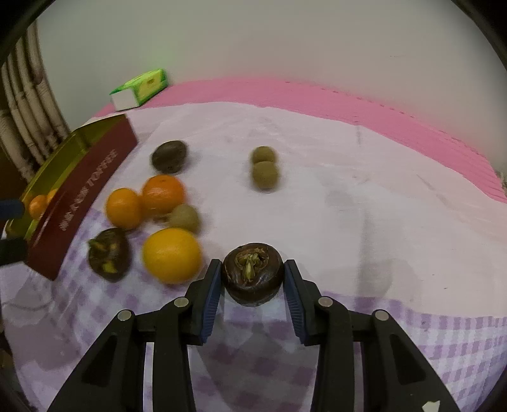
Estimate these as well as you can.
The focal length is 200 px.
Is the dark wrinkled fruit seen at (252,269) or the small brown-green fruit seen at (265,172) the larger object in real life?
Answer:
dark wrinkled fruit
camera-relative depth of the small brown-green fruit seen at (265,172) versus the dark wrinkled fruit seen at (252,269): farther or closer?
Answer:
farther
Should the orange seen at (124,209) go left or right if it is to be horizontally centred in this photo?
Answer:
right
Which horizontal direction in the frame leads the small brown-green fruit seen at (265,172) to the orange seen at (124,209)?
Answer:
left
